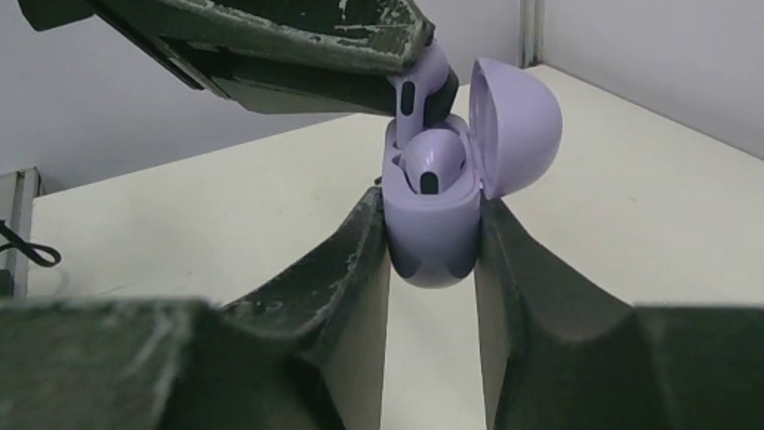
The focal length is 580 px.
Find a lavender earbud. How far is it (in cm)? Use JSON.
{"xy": [433, 159], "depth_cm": 11.4}
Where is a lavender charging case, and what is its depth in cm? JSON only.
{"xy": [513, 140], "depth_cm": 11.0}
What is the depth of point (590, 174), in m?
0.621
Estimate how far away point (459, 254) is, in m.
0.117
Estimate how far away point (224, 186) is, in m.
0.621
